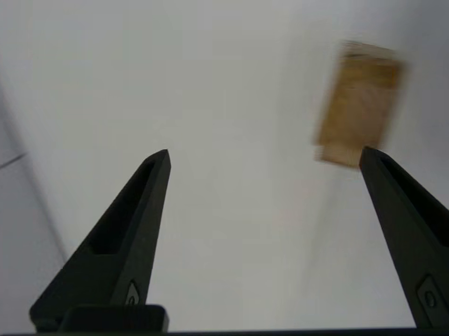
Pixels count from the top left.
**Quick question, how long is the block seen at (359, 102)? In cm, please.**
7.1 cm.

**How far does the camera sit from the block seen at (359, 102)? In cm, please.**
15.6 cm.

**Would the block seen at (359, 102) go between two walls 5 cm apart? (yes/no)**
Yes.

